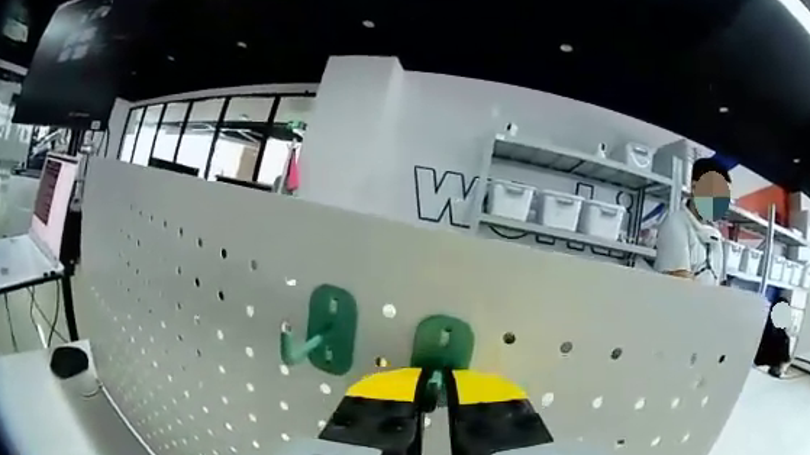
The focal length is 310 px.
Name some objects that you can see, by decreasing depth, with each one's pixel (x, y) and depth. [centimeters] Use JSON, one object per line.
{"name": "metal shelf rack", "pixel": [642, 184], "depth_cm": 215.9}
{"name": "white storage bin", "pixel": [635, 155], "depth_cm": 200.7}
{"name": "white storage bin", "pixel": [507, 199], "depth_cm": 197.8}
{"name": "white storage bin", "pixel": [560, 210], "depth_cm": 195.5}
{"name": "white storage bin", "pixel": [597, 219], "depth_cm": 192.2}
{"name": "white storage bin", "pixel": [687, 151], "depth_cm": 183.2}

